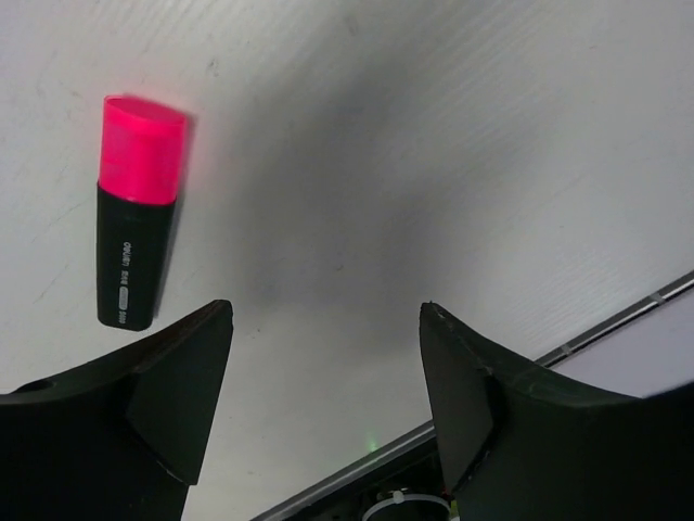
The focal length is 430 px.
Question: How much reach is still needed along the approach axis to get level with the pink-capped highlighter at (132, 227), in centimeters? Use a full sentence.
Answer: The fingertips would come level with the pink-capped highlighter at (132, 227) after a forward move of 3.0 centimeters.

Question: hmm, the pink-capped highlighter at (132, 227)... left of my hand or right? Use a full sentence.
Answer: Relative to the end effector, the pink-capped highlighter at (132, 227) falls on the left.

